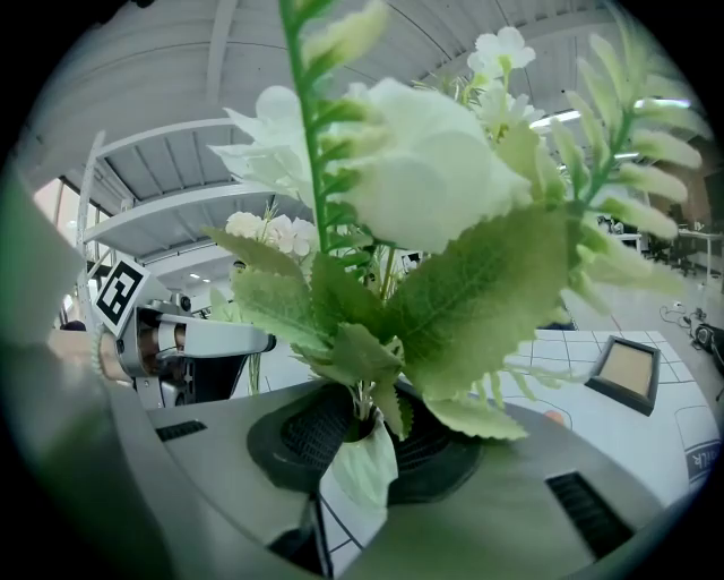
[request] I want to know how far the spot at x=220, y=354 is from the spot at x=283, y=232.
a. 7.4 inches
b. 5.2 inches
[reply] b
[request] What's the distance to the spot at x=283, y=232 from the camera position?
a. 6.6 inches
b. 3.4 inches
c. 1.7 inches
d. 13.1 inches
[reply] a
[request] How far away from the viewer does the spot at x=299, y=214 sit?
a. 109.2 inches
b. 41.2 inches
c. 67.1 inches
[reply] b
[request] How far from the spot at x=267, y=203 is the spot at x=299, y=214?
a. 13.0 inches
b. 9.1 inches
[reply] a
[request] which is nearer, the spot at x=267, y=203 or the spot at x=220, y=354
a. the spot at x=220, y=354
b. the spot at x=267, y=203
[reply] a
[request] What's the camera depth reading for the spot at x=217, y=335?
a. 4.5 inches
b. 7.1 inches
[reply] a
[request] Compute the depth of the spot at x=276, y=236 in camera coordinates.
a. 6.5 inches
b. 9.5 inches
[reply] a
